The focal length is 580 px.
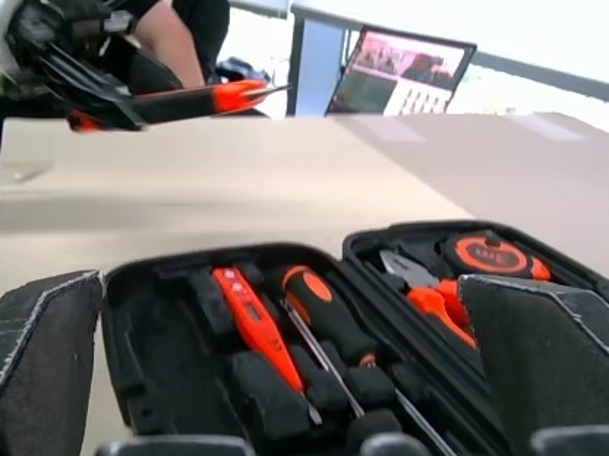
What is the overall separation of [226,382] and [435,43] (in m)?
0.855

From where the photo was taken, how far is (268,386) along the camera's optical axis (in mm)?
254

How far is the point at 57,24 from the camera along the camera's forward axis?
1.006ft

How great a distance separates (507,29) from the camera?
3.412 feet

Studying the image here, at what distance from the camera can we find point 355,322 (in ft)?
1.037

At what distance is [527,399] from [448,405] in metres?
0.185

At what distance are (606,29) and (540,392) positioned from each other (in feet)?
3.246

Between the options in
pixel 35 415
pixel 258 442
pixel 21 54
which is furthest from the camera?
pixel 21 54

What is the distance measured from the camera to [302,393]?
10.17 inches

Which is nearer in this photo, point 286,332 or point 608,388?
point 608,388

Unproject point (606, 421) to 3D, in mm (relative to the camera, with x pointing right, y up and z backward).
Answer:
(34, -22, -67)

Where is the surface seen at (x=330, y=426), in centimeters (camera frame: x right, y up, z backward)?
(1.1, -8.6, -24.8)

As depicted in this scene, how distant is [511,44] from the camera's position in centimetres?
103.8

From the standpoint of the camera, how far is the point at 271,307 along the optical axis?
0.328 meters

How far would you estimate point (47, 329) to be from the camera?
7.1 cm

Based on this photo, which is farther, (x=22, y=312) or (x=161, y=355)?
(x=161, y=355)

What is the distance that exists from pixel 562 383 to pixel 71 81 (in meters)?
0.295

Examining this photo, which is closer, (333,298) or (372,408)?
(372,408)

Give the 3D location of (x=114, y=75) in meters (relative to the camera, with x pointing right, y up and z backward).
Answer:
(-0.111, 0.089, -0.335)

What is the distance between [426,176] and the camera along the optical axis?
0.607m

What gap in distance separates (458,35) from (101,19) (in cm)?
91.8

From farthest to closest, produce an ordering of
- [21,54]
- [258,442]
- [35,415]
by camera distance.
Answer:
[21,54] → [258,442] → [35,415]

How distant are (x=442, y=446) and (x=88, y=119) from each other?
24.9 centimetres
